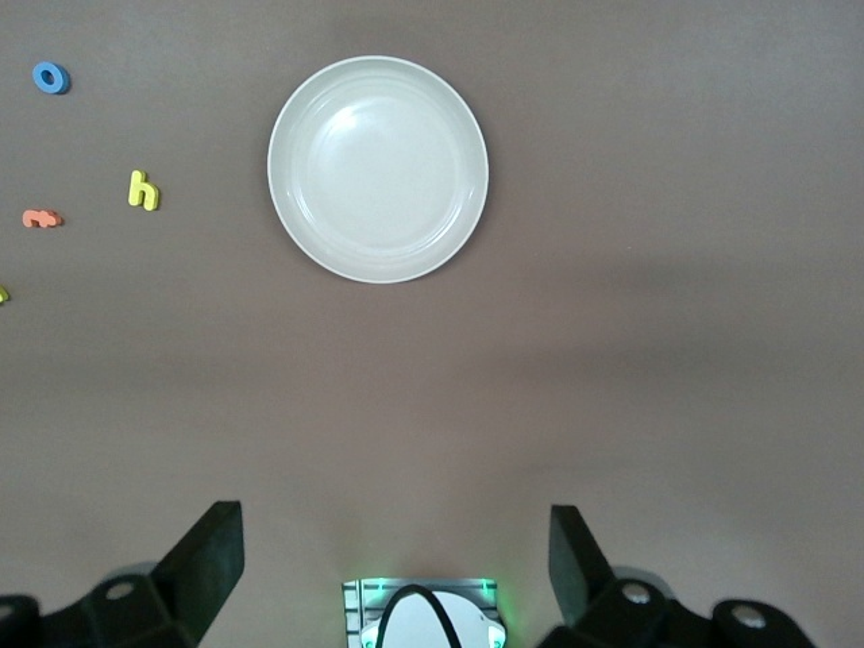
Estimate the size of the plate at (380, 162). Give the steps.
Actual size ≈ 19.8 cm
Opposite edges: (378, 57), (378, 282)
Size in the image = 282 − 57 = 225 px
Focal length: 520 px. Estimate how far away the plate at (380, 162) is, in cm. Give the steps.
Depth = focal length × actual size / size in the image = 520 × 19.8 / 225 = 45.8 cm
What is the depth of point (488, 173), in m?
0.471
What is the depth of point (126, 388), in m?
0.566
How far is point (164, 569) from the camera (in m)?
0.114
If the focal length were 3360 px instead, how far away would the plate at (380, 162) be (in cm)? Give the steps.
Depth = focal length × actual size / size in the image = 3360 × 19.8 / 225 = 295.7 cm
